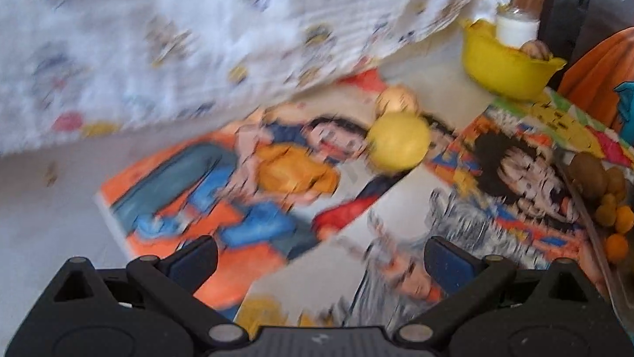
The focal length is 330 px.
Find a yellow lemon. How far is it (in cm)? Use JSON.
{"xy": [399, 137], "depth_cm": 27.7}
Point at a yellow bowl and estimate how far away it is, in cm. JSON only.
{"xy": [504, 70], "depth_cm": 45.5}
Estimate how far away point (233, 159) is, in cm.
27.3
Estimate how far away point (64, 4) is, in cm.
12.4
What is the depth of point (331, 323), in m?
0.167
